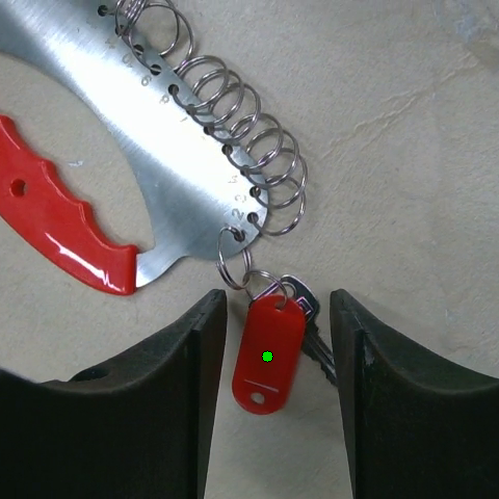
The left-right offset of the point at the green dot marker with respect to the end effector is 4 mm to the left.
